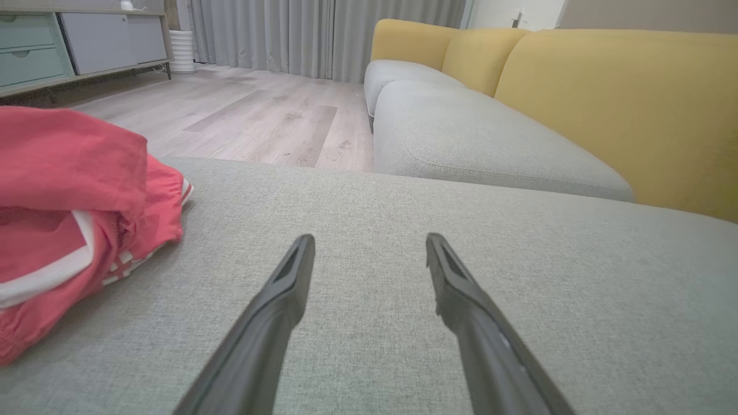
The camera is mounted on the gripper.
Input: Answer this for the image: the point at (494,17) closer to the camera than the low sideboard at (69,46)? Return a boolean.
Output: false
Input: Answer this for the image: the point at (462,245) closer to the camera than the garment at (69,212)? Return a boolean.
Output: false
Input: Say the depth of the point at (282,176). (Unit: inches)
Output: The point at (282,176) sits about 14.0 inches away.
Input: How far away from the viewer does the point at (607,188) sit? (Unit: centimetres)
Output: I'd estimate 59.3 centimetres.
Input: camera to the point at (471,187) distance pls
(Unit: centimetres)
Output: 39.8 centimetres.
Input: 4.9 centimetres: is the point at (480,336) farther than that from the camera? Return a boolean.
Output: true
